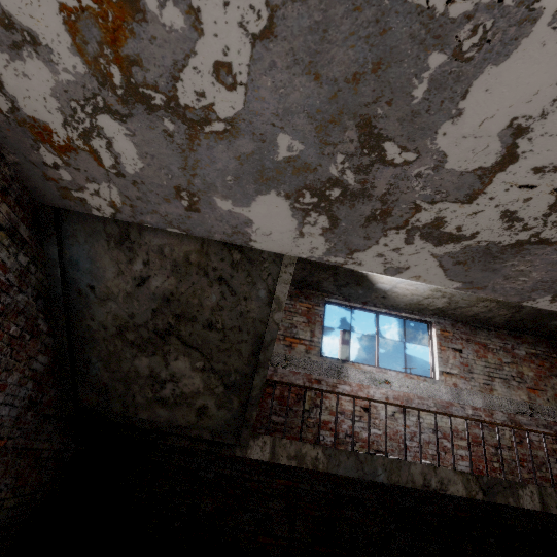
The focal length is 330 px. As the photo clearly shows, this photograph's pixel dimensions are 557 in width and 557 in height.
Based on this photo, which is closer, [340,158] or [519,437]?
[340,158]

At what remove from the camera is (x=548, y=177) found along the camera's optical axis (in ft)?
6.69

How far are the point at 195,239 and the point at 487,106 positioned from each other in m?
2.36

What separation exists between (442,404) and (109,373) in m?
6.32

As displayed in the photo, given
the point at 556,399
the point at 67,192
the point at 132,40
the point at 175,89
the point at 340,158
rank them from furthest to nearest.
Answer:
the point at 556,399, the point at 67,192, the point at 340,158, the point at 175,89, the point at 132,40

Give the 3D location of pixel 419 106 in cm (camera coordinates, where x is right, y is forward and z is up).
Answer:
(72, 178, 88)

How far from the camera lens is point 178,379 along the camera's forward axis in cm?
387

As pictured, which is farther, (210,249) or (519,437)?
(519,437)

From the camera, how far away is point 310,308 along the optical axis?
735 cm

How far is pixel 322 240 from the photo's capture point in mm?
2838

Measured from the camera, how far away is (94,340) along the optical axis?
3.65 meters

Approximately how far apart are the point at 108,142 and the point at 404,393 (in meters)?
6.72

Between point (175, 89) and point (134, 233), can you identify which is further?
point (134, 233)

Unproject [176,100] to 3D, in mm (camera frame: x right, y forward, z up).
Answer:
(-586, 1923, 1010)

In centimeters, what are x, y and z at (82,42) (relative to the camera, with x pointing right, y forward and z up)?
(-100, 172, 120)

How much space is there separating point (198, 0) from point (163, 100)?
1.84 ft

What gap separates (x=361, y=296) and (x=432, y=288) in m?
1.43

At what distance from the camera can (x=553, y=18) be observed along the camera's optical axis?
1421mm

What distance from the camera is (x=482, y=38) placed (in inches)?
59.3

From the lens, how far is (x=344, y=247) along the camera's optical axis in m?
2.88

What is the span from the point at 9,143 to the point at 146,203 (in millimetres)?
991

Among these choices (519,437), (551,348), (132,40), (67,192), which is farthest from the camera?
(551,348)

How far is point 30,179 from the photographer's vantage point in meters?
2.68
